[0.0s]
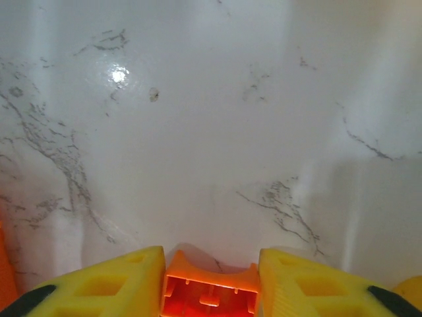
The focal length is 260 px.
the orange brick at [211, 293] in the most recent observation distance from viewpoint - 8.5 centimeters
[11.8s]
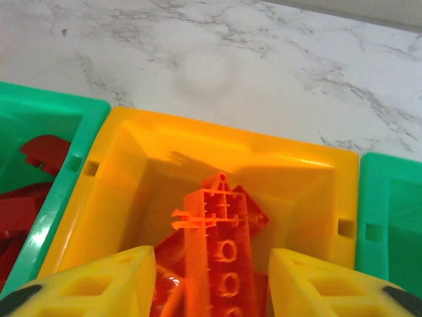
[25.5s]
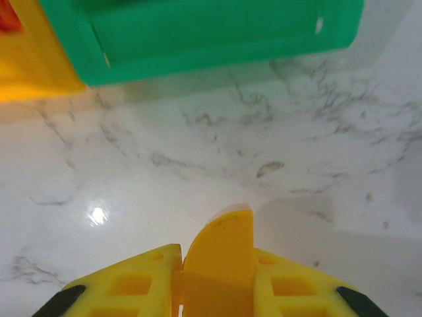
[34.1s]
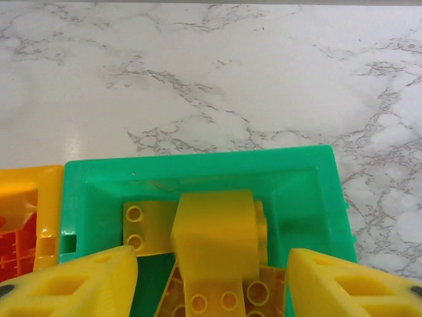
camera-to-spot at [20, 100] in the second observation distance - 13.4 centimeters
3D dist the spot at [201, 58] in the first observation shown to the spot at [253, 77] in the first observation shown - 2.0 centimeters
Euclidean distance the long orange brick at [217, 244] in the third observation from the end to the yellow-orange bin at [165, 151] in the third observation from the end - 5.7 centimeters
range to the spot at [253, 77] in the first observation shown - 9.5 centimeters
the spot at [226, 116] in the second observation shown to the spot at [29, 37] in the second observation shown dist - 20.9 centimeters
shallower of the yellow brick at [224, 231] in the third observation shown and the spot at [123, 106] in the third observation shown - The yellow brick at [224, 231] in the third observation shown
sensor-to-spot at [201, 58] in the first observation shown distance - 9.6 centimeters
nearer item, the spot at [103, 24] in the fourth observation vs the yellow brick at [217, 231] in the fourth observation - The yellow brick at [217, 231] in the fourth observation
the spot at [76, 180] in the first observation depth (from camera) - 10.4 centimeters
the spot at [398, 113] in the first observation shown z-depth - 9.1 centimeters
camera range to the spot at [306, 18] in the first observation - 9.2 centimeters
